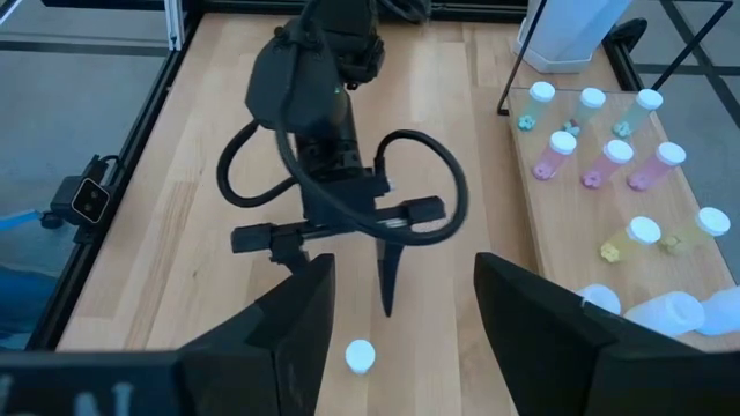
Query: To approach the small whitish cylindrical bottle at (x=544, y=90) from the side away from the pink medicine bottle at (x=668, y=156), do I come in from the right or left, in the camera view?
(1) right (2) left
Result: 2
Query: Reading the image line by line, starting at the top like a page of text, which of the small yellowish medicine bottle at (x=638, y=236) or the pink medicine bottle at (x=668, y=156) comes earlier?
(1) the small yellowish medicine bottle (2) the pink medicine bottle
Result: 2
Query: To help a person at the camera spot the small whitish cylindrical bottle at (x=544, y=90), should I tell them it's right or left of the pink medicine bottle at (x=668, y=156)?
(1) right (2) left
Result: 2
